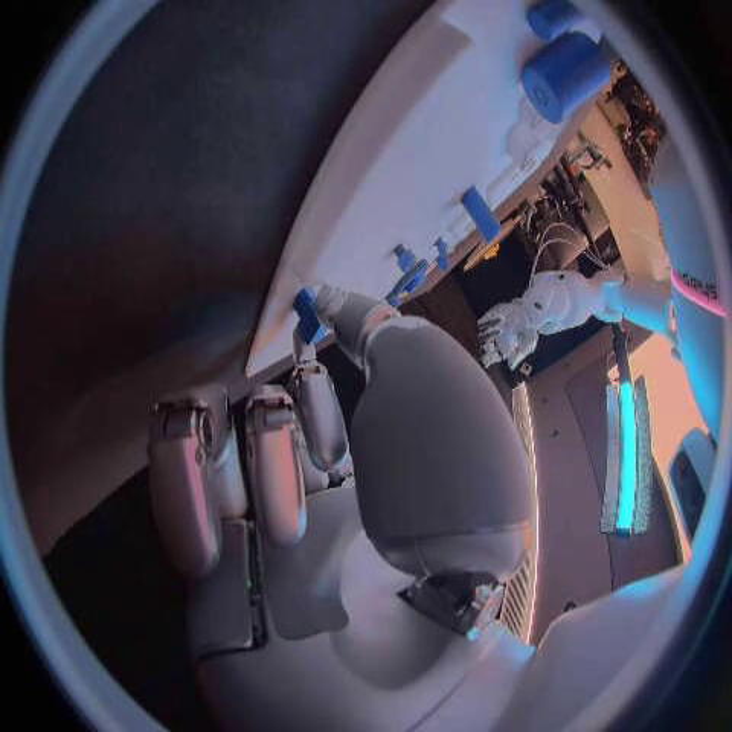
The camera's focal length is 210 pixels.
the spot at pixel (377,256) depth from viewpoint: 5.1 in.
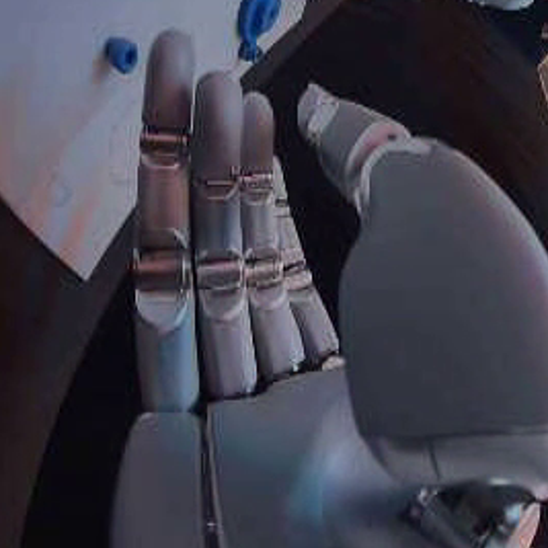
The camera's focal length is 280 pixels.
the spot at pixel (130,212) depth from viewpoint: 9.9 in.
